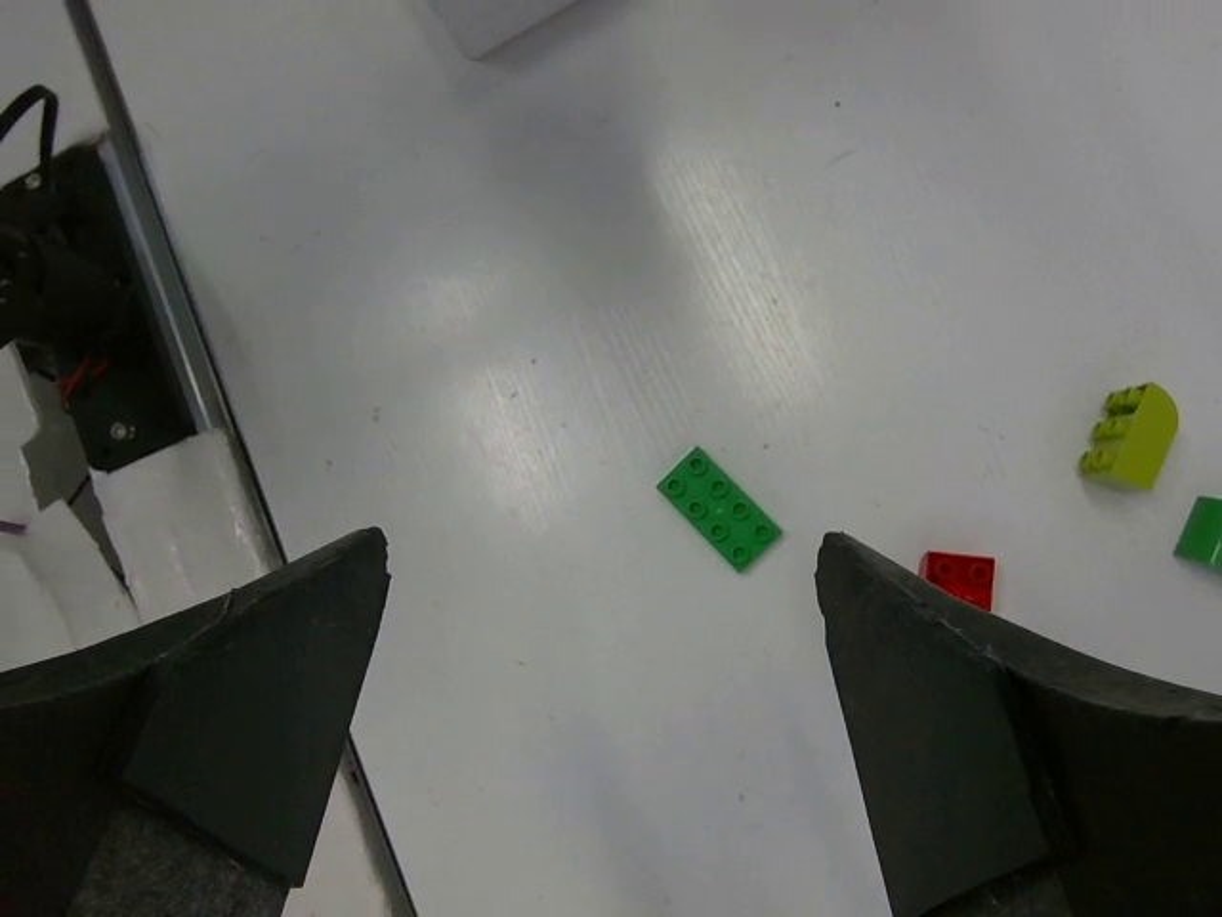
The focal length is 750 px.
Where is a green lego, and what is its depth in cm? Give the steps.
Location: (701, 491)
Edge pixels: (675, 466), (763, 553)
Apparent size = √((763 − 675)² + (553 − 466)²) = 124 px
Physical size ≈ 6.5 cm
Depth = focal length × physical size ÷ apparent size = 750 × 6.5 ÷ 124 = 39.3 cm
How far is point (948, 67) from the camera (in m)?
0.40
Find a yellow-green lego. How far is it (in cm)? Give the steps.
Location: (1131, 440)
Edge pixels: (1112, 484), (1154, 384)
Apparent size = √((1154 − 1112)² + (484 − 384)²) = 108 px
Physical size ≈ 5.0 cm
Depth = focal length × physical size ÷ apparent size = 750 × 5.0 ÷ 108 = 34.7 cm
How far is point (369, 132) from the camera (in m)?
0.45
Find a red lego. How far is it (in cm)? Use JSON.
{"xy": [965, 574], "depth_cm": 36.4}
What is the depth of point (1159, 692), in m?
0.07
